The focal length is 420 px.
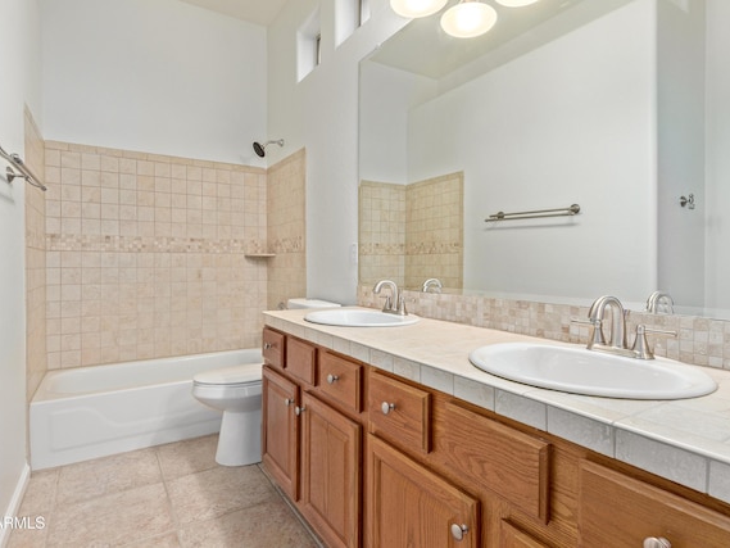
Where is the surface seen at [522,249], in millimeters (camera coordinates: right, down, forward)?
(557, -86, 1466)

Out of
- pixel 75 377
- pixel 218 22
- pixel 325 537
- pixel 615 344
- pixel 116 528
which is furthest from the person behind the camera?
pixel 218 22

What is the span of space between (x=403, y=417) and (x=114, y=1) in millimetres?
3559

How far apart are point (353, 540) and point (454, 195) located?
4.36 feet

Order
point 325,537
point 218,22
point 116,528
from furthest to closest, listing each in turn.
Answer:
point 218,22 > point 116,528 > point 325,537

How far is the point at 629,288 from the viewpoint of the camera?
115 centimetres

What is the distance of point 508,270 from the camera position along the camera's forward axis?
1507 mm

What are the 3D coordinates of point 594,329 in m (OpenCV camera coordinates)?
(0.58, 0.14, 1.06)

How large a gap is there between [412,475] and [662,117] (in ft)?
3.70

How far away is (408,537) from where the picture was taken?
1058mm

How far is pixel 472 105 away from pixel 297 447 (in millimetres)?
1543

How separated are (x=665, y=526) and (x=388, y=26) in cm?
219

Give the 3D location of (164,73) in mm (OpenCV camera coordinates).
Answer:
(-1535, -1535, 3177)

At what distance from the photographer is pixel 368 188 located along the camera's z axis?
226 cm

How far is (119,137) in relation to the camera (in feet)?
9.96

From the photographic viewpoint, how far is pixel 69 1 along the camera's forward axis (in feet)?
9.30

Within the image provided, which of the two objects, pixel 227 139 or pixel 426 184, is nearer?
pixel 426 184

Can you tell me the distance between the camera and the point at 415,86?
2.01m

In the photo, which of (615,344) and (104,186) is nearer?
(615,344)

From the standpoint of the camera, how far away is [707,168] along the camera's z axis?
1006 millimetres

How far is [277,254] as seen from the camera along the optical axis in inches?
134

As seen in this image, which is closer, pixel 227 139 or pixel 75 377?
pixel 75 377

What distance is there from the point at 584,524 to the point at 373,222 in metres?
1.76
